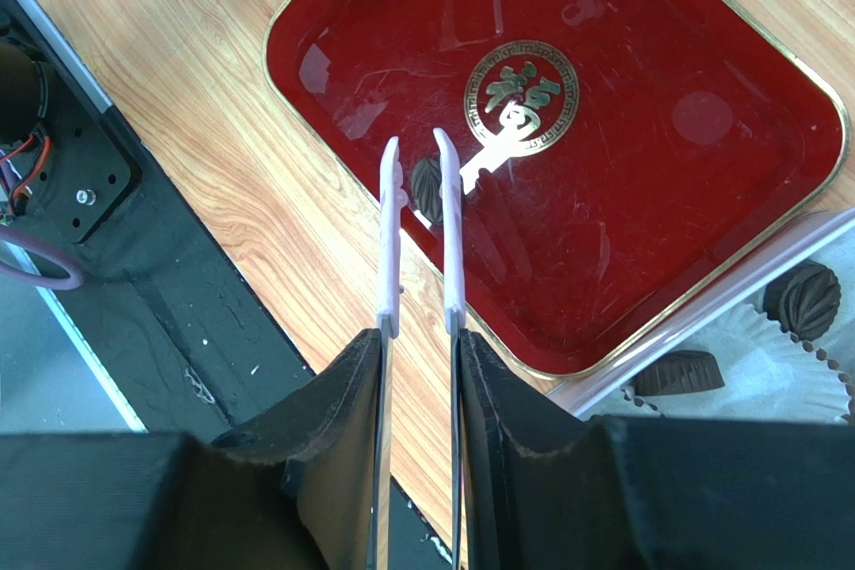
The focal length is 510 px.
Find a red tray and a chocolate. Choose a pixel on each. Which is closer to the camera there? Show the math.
Red tray: at (686, 145), depth ~ 22.9 cm
Chocolate: at (802, 291), depth ~ 20.3 cm
Comparison: 20.3 < 22.9
Closer: chocolate
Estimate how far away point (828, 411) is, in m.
0.197
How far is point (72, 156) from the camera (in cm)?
32.0
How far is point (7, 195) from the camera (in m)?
0.345
